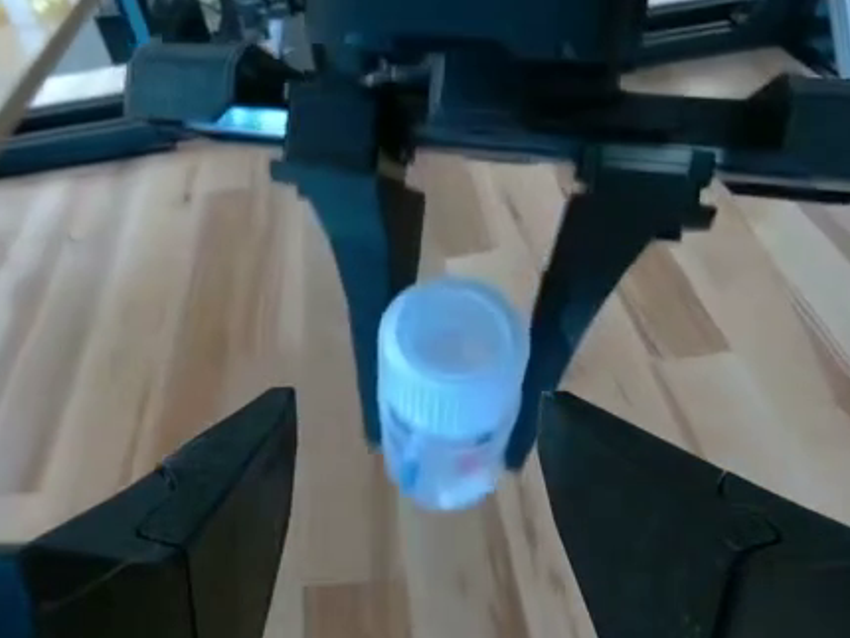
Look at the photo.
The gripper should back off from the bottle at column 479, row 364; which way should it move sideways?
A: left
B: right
A
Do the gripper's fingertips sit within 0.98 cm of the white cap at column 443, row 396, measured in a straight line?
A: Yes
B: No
B
